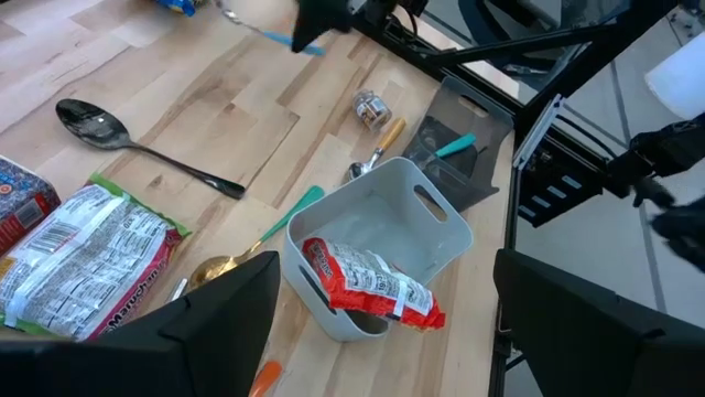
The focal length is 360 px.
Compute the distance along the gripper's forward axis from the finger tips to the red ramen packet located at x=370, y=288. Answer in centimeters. 16.3cm
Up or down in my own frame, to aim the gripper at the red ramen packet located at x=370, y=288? down
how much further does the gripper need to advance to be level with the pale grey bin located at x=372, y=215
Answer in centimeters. 34.0cm
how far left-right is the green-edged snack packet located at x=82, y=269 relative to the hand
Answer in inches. 9.1in left
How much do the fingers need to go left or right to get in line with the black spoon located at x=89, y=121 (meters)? 0.285m left
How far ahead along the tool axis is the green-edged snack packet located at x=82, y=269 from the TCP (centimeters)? 15.2cm
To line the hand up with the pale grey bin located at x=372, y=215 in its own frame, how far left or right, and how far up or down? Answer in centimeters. 1.1cm right, 12.2cm down
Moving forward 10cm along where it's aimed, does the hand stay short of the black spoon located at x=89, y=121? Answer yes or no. yes
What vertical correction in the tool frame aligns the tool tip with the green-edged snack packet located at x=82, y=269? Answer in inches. 3.7in down
